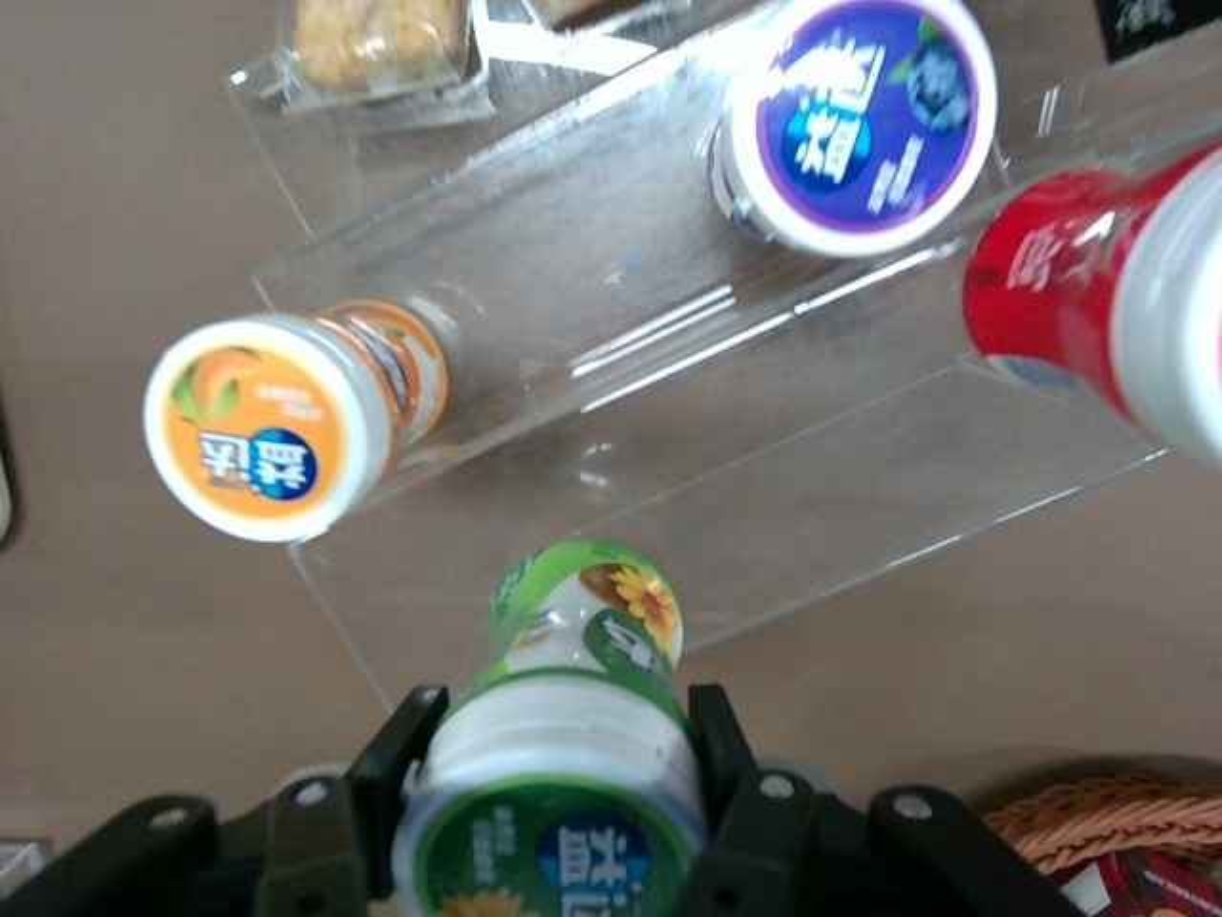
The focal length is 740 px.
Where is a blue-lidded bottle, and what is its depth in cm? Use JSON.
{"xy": [860, 119], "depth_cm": 14.9}
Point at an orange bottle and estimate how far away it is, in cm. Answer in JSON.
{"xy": [268, 425], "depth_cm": 17.2}
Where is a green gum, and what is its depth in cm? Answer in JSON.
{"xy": [554, 767], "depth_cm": 10.9}
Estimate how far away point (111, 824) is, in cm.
9.8
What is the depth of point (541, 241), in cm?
32.2
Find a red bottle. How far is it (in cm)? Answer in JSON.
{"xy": [1089, 287], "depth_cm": 12.4}
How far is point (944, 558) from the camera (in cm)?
35.1
